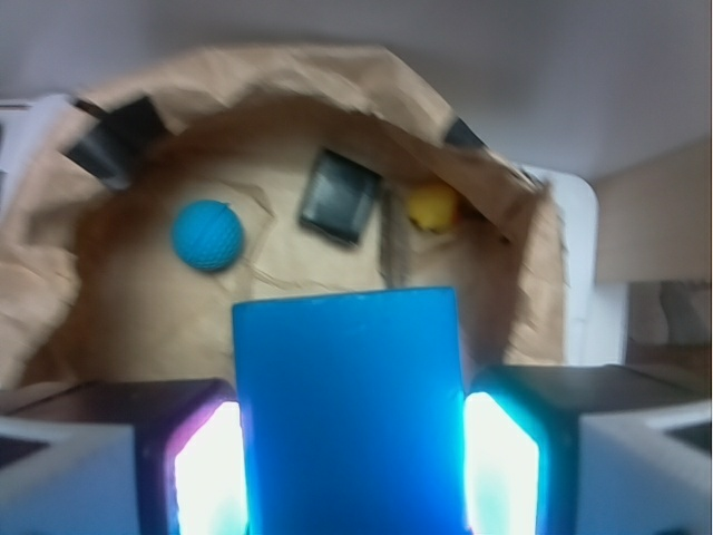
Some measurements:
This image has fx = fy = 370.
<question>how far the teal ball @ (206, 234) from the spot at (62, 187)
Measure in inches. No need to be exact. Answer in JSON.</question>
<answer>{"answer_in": 4}</answer>
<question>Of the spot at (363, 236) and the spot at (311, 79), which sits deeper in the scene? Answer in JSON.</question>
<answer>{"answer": "spot at (363, 236)"}</answer>
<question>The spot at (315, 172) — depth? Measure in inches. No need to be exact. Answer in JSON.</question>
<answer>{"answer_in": 9}</answer>
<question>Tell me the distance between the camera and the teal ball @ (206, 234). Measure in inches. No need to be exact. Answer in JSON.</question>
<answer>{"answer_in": 9}</answer>
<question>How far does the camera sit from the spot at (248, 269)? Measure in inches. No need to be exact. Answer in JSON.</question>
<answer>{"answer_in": 10}</answer>
